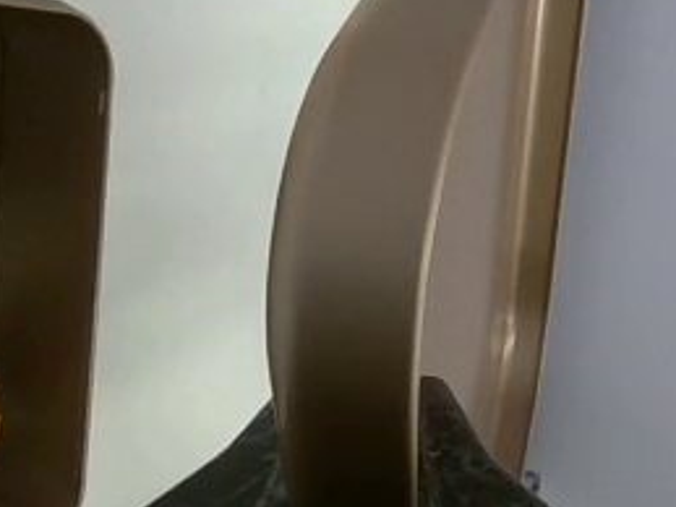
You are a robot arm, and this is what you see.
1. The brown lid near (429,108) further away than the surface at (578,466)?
no
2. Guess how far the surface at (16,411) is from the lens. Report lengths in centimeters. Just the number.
37.0
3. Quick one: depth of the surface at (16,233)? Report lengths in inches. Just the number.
14.3
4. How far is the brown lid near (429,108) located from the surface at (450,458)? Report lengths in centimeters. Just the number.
3.7
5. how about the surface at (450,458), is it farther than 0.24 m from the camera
no
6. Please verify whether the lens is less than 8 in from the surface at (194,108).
no
